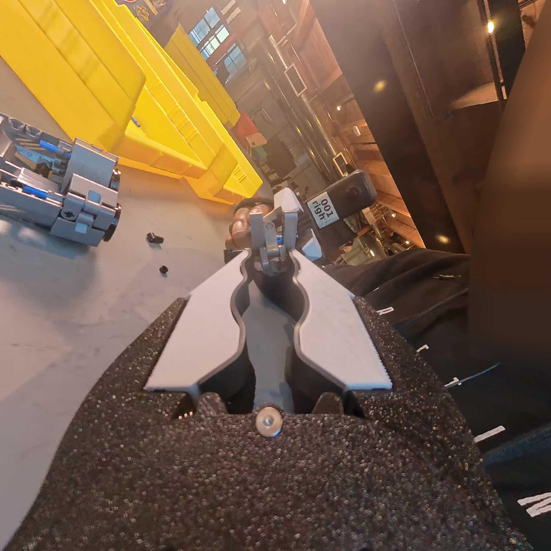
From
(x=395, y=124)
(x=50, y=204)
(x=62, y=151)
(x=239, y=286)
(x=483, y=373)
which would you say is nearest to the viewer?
(x=239, y=286)

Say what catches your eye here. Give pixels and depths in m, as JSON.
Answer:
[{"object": "small grey brick assembly", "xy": [266, 235], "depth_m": 0.143}, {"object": "larger grey brick sub-assembly", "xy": [74, 191], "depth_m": 0.138}]

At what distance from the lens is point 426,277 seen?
35.7cm

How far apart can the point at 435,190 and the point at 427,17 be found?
7.338 feet

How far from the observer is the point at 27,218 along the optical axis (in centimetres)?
13.8

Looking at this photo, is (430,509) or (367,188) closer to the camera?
(430,509)

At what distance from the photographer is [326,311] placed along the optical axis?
89 millimetres

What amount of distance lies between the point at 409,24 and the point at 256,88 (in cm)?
290.7

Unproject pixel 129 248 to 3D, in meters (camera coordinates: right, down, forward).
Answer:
(-0.132, -0.024, 0.209)

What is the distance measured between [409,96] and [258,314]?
4265 mm

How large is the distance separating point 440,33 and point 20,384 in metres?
4.442

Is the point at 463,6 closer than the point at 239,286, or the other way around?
the point at 239,286

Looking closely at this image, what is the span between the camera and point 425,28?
2807 mm

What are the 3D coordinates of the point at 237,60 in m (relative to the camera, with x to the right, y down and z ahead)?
(-0.732, -4.142, 4.452)

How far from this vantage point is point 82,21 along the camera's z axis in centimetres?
19.1

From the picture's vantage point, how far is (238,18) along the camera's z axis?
4.142 metres

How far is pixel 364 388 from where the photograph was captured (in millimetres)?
63

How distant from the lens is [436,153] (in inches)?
137.91
